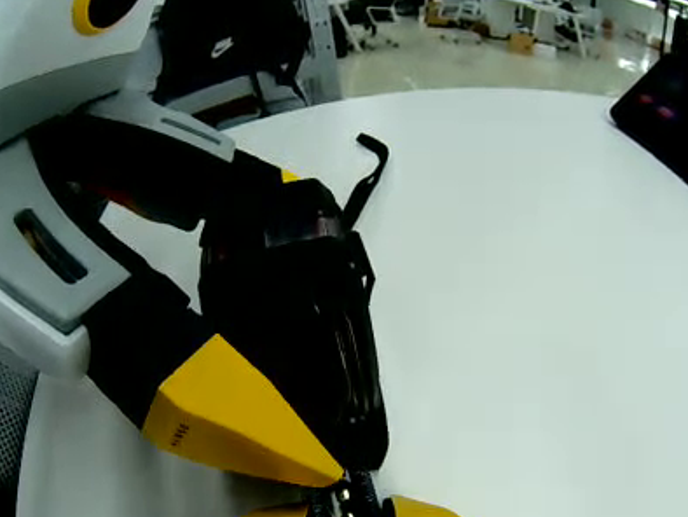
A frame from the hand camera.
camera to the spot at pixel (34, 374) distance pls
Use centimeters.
It's 18.3 centimeters away.
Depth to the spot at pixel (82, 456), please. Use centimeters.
About 13.8 centimeters from the camera.
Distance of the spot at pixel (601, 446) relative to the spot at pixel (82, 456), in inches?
I get 9.8 inches.
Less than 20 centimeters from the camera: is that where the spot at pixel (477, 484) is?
yep
